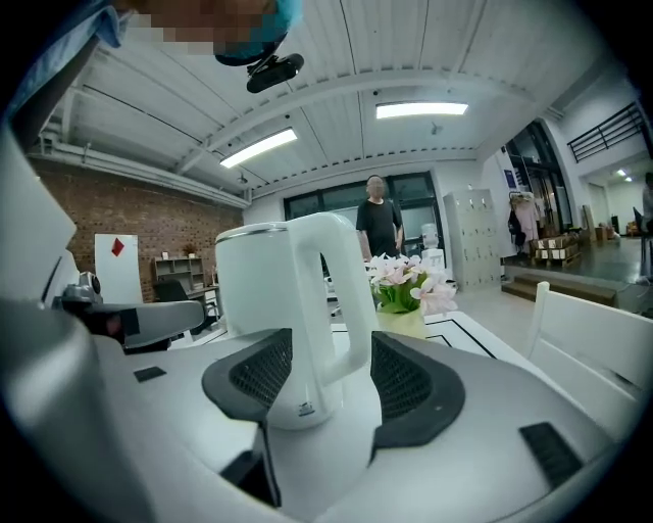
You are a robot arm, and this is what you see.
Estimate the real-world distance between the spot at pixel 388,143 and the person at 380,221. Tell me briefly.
Estimated: 2.01 m.
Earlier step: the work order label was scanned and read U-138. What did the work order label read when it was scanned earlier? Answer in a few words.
It read U-138.
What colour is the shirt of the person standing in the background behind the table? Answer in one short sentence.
The standing person's shirt is black.
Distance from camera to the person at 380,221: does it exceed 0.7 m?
Yes.
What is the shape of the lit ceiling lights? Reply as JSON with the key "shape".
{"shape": "long rectangle"}
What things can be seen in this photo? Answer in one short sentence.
A kettle, a gripper, flowers in a pot, a table, chairs, lockers, ceiling lights and people are in view.
